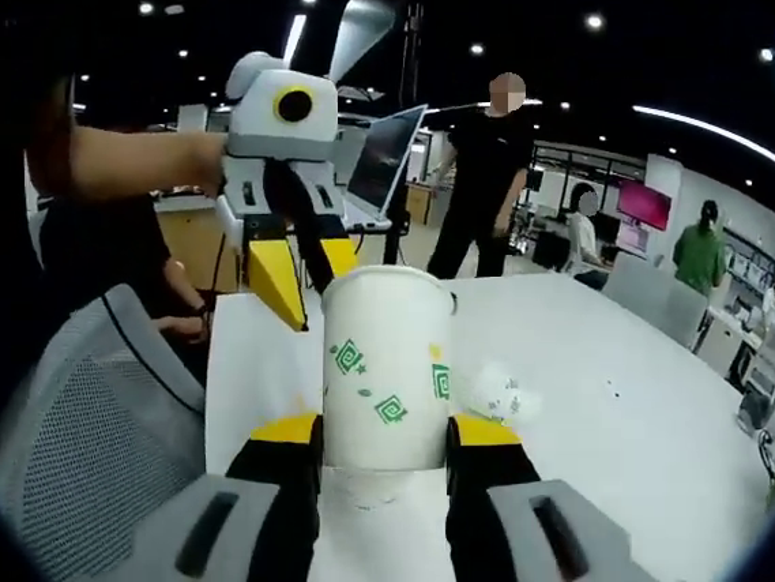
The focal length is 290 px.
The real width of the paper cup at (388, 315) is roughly 2 inches.
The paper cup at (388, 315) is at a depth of 4 inches.
